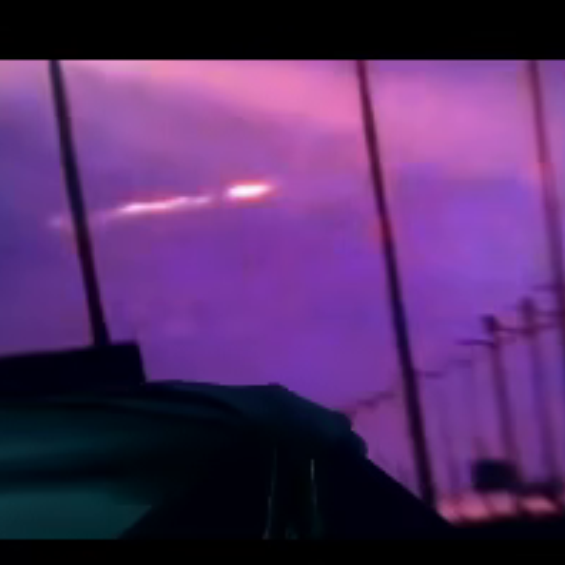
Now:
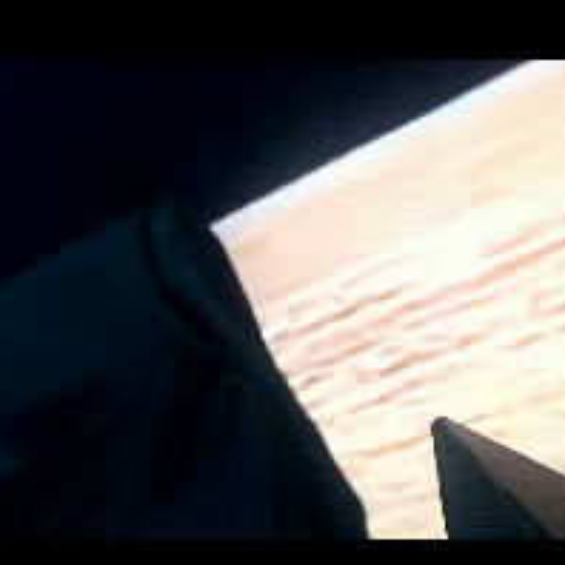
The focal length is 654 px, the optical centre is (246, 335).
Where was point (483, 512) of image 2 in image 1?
on the gripper
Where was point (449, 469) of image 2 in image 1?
on the gripper
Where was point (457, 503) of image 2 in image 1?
on the gripper
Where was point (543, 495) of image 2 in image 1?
on the gripper
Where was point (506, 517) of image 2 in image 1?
on the gripper
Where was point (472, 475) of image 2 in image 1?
on the gripper
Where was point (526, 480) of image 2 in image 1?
on the gripper
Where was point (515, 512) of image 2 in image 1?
on the gripper
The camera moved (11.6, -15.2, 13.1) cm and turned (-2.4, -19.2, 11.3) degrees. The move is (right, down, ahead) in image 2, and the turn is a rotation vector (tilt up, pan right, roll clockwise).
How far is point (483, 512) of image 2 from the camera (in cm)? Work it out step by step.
Match in image 1: it moves with the camera, so can't triangulate
Estimated depth ~ 13.4 cm
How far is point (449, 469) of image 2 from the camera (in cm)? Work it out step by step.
Match in image 1: it moves with the camera, so can't triangulate
Estimated depth ~ 15.1 cm
